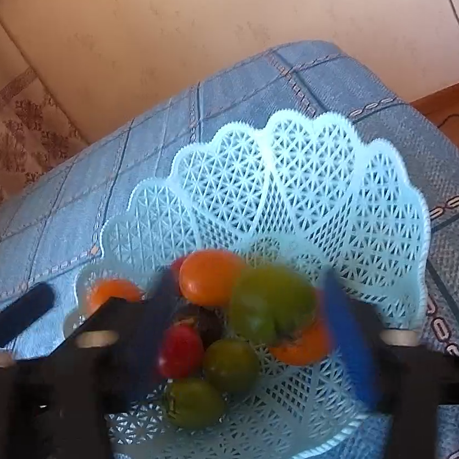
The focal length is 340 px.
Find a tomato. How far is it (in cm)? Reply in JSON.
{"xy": [208, 274], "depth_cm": 18.4}
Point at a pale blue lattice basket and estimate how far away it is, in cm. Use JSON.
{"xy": [297, 192], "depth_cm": 21.8}
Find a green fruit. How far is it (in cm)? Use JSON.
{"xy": [229, 361], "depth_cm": 14.6}
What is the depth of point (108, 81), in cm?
109.6
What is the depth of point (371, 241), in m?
0.16
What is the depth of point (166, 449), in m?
0.12
